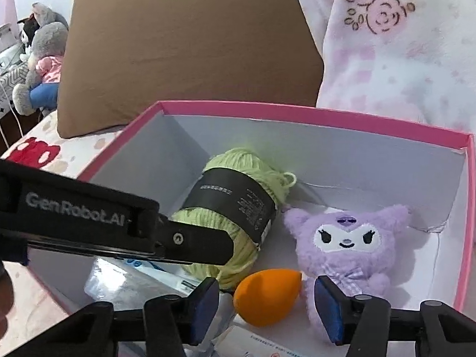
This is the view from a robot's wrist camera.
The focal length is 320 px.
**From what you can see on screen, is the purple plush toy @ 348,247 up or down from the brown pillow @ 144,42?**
Down

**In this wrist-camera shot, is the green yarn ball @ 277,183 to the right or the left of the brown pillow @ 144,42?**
Right

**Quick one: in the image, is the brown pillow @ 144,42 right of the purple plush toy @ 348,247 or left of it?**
Left

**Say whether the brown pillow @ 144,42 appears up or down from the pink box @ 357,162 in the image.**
Up

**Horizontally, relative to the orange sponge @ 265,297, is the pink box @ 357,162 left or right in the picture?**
Right

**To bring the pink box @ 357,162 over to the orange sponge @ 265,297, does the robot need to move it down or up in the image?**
Down

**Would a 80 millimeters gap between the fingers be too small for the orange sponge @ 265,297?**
Nope

